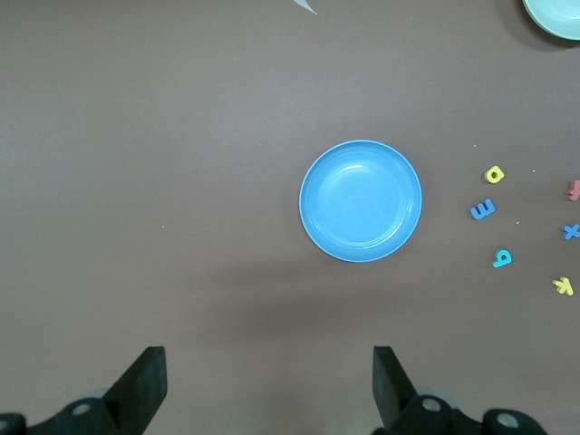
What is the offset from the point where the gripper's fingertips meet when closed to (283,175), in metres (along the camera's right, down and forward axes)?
(-0.006, -0.139, 0.422)

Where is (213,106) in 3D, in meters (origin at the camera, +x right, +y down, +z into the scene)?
(-0.130, -0.188, 0.573)

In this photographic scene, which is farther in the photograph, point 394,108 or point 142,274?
point 142,274

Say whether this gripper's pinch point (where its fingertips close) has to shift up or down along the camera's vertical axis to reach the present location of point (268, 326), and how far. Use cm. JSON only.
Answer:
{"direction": "down", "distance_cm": 12.3}

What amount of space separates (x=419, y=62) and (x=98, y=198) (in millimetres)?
578

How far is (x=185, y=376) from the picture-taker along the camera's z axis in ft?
2.087

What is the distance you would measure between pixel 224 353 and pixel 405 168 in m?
0.448

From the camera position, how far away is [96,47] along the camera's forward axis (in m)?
0.564

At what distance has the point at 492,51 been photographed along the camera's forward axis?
551mm

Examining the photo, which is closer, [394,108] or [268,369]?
[394,108]

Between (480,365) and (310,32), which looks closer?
(310,32)

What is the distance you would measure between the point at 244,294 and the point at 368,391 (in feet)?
0.932

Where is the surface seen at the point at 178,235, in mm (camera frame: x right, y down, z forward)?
(-197, 23, 603)

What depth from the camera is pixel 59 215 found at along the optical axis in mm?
603

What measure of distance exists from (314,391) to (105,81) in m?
0.642

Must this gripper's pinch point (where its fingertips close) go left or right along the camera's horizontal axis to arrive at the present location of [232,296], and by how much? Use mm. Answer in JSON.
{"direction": "left", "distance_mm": 95}

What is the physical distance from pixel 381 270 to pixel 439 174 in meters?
0.188

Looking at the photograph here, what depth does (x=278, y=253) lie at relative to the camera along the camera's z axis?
0.603 metres

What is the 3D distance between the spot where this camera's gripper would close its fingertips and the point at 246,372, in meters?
0.518

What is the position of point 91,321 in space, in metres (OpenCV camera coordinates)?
(-0.363, 0.180, 0.627)

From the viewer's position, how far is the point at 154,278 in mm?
614

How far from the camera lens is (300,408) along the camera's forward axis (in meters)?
0.638

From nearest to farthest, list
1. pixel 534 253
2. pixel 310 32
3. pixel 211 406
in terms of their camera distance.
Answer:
1. pixel 310 32
2. pixel 534 253
3. pixel 211 406

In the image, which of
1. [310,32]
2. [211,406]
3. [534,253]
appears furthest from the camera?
[211,406]

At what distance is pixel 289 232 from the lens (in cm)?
59.8

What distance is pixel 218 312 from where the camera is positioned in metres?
0.619

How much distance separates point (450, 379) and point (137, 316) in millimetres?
572
